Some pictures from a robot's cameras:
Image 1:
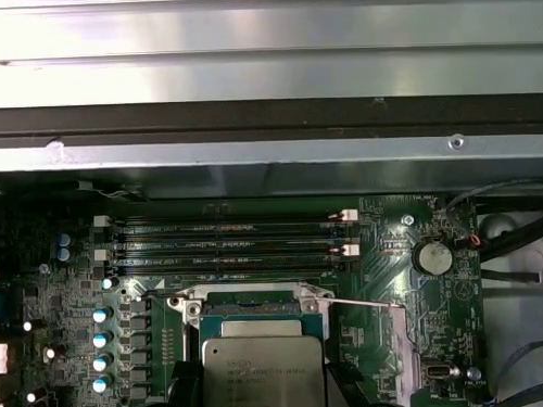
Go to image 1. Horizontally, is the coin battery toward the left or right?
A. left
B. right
B.
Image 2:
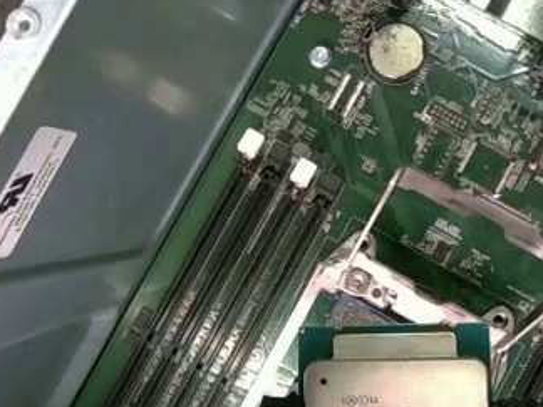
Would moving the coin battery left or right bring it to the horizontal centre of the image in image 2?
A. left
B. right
A.
